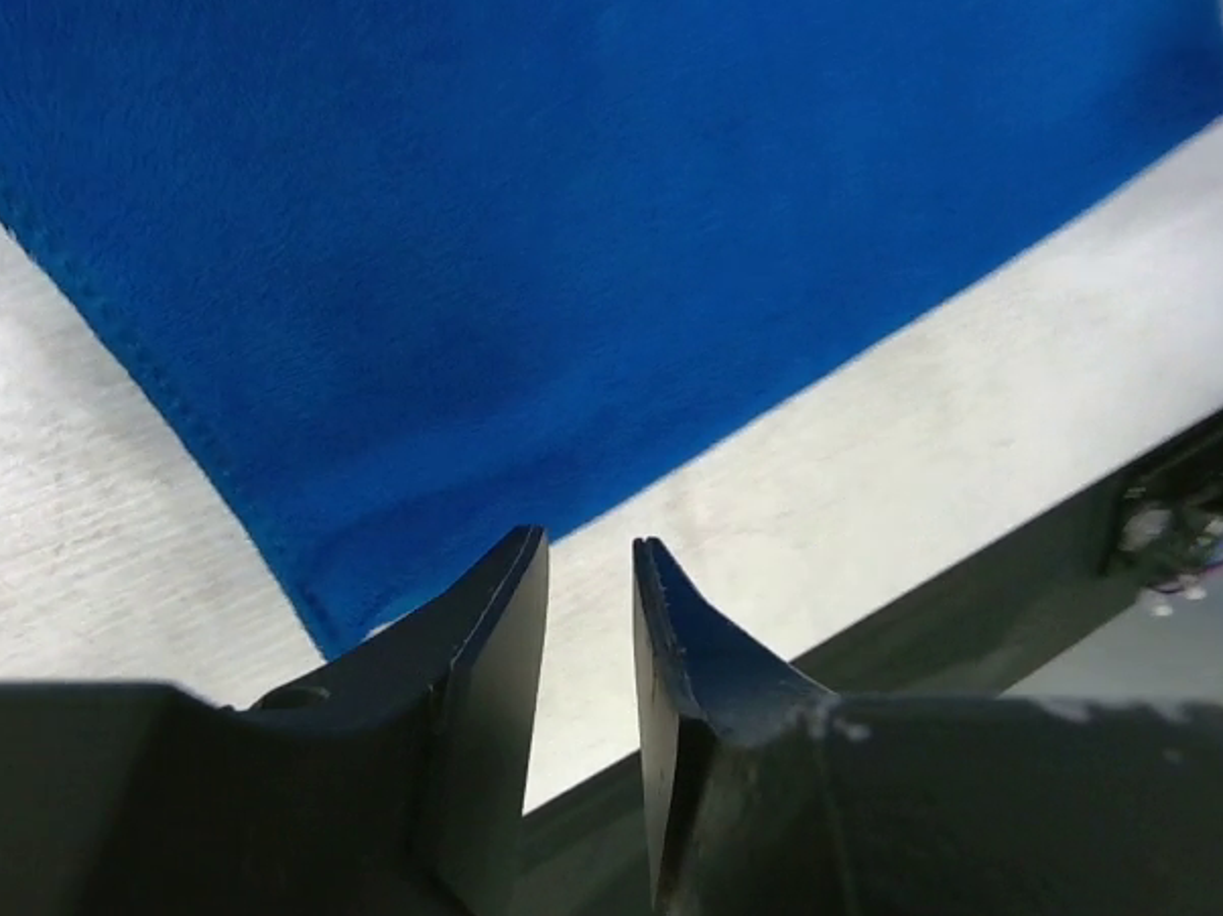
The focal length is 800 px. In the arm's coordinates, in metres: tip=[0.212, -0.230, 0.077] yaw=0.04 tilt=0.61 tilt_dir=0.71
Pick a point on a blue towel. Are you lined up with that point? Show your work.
Blue towel: pixel (447, 246)
Spot straight below the gripper: (495, 444)
Error right in the picture ≈ -0.006 m
Error up in the picture ≈ 0.047 m
Picture right, in the arm's axes = (cos(yaw), sin(yaw)) = (cos(0.04), sin(0.04)) = (0.999, 0.040)
Picture up, in the arm's axes = (-sin(yaw), cos(yaw)) = (-0.040, 0.999)
Move = error right · picture right + error up · picture up = -0.006 · (0.999, 0.040) + 0.047 · (-0.040, 0.999) = (-0.008, 0.047) m
Goal = tip + move = (0.212, -0.230) + (-0.008, 0.047) = (0.204, -0.183) m
Distance to move = √((-0.008)² + 0.047²) = 0.048 m
Lined up (within 0.02 m)? 0.048 ≥ 0.02, so no
